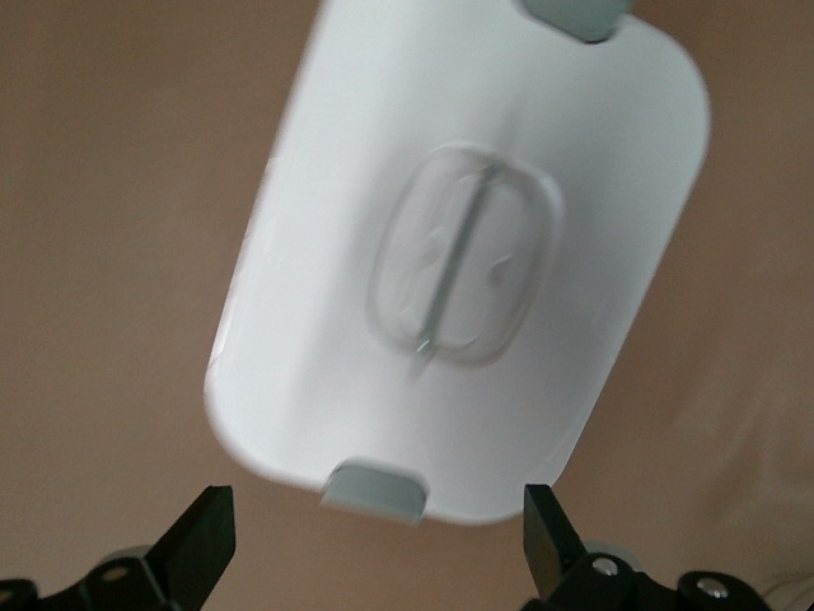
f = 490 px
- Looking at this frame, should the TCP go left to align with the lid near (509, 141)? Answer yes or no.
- No
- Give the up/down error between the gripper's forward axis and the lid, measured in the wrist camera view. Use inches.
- Up 5.8 inches
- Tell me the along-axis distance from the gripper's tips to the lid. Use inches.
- 5.0 inches
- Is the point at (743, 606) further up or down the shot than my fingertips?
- Down
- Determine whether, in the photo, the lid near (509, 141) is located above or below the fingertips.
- Above
